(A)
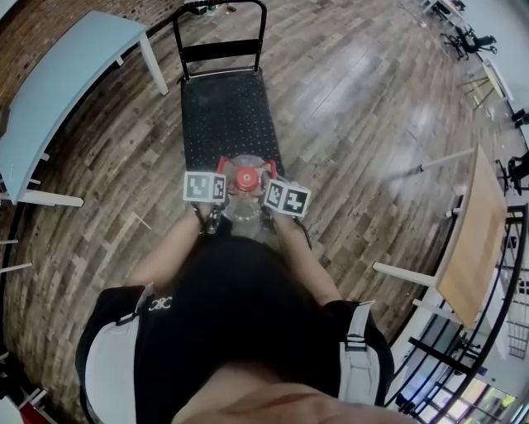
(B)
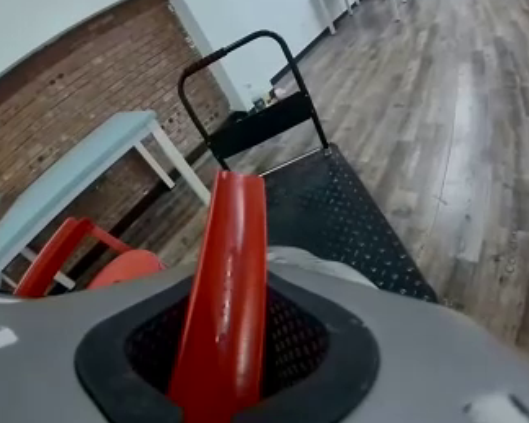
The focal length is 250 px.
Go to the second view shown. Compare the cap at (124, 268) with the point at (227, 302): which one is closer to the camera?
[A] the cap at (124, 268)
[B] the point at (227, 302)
B
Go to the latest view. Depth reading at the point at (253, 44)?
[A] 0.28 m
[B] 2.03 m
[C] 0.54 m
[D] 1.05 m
B
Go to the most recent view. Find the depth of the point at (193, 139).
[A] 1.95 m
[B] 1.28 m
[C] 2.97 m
A
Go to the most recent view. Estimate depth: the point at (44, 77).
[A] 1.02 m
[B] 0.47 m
A
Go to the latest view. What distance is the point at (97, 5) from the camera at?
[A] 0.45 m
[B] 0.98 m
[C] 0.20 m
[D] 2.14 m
B
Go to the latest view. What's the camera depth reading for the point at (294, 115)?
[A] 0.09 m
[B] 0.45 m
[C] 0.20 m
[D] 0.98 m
D
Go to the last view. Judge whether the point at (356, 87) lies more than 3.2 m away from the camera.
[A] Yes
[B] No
B
